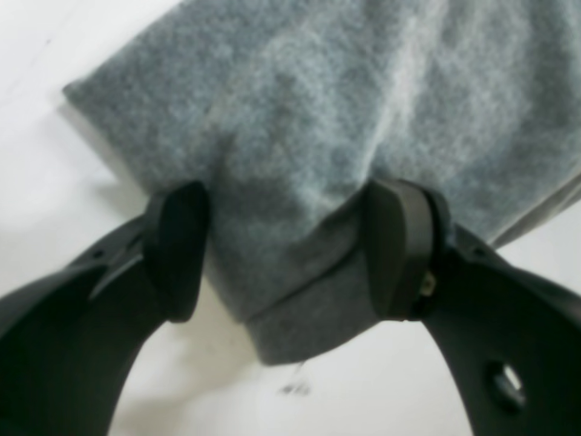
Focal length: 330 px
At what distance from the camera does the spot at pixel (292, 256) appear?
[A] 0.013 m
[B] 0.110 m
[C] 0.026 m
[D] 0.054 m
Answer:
B
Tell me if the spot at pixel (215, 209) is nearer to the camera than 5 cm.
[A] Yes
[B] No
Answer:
B
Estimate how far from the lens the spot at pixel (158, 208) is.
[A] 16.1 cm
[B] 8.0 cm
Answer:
B
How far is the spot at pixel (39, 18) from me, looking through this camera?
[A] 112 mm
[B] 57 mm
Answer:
A
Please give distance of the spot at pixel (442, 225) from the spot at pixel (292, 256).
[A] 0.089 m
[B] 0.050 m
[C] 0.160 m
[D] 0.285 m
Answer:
B
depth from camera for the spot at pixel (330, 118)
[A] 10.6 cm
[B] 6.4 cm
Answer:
A
